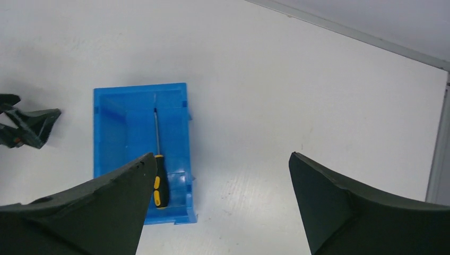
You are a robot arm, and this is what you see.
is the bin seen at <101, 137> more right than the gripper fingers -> no
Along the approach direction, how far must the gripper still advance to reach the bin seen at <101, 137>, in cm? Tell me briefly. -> About 13.7 cm.
